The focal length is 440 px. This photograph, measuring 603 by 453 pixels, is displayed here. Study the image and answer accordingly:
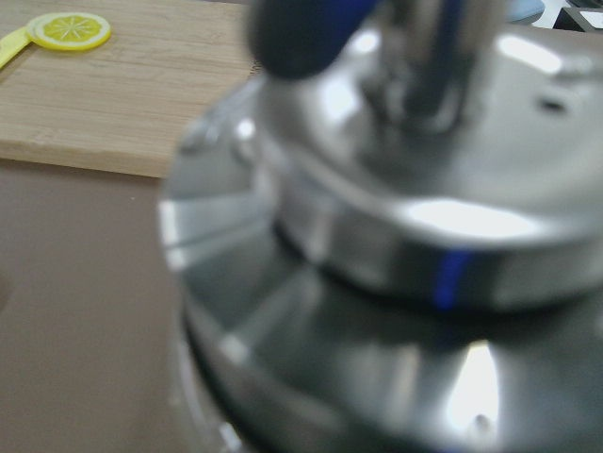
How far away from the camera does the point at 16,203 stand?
0.271 metres

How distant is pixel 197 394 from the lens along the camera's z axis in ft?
0.604

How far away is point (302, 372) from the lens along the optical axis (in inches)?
5.89

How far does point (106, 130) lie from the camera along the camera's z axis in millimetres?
295

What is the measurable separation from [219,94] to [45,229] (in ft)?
0.495

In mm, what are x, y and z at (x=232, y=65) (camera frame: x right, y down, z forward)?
(-57, -130, 354)

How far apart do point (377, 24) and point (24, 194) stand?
0.235m

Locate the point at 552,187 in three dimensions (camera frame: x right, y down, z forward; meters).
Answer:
(0.126, -0.019, 0.220)

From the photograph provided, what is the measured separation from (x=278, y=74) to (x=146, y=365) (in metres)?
0.148

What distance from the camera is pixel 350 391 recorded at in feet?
0.481

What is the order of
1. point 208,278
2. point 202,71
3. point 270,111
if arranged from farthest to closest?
1. point 202,71
2. point 270,111
3. point 208,278

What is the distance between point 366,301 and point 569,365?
7.9cm

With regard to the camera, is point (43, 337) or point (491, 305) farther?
point (43, 337)

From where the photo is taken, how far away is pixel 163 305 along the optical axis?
22.7 cm

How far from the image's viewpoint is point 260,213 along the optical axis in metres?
0.200

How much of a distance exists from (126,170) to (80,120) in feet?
0.177

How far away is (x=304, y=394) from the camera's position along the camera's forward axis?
0.146m

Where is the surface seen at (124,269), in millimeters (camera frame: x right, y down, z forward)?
(-98, 24, 241)

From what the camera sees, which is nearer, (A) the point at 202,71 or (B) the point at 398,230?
(B) the point at 398,230

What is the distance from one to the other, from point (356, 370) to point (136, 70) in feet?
0.984

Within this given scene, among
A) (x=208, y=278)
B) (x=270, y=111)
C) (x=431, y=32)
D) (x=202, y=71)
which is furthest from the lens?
(x=202, y=71)

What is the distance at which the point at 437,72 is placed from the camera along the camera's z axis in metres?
0.215
